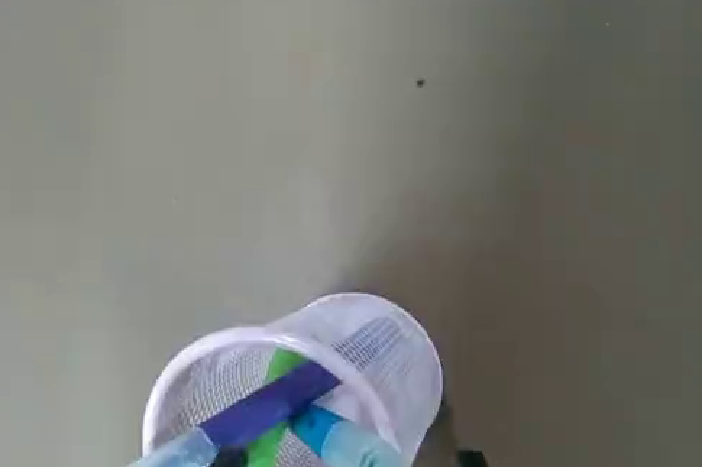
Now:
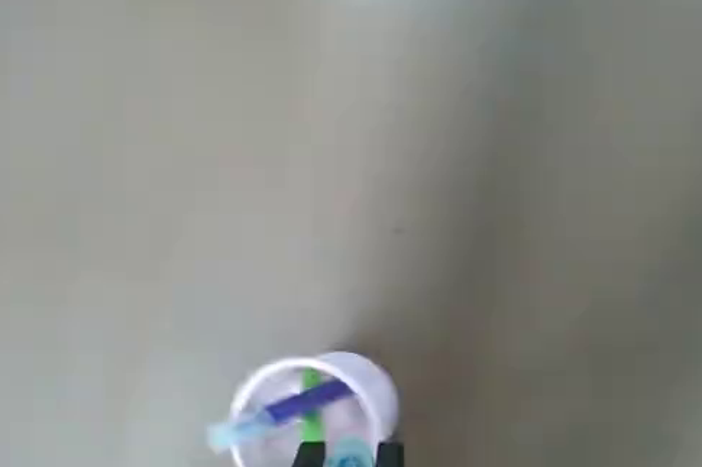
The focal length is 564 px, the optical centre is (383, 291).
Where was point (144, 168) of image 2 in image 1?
[22, 39]
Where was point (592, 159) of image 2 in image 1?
out of view
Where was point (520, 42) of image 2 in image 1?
out of view
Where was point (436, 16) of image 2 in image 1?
out of view
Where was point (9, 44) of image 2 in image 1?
out of view
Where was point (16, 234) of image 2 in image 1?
out of view
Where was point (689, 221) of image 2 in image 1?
out of view
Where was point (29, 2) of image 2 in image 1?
out of view
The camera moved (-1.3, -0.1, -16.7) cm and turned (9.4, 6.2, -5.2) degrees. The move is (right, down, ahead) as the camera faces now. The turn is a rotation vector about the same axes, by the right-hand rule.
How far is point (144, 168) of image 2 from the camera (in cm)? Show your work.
Match in image 1: (22, 39)
Lens distortion: small
Corrected for the turn = (22, 39) rotated by (-9.4, -6.2, 5.2) degrees = (-22, 95)
Shift in x = -22 - 144 = -166 px
Pixels from centre = -22 - 383 = -405 px
Depth = (focal length * move right - pixels from centre * move ahead) / shift = (564 * (-1.3) - (-405) * (-16.7)) / (-166) = (-733.2 - 6763.5) / (-166) = -7496.7 / (-166) = 45.2 cm
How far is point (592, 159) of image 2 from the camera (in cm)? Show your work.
Match in image 1: out of view, so can't triangulate
Depth by eye ~ 39.6 cm
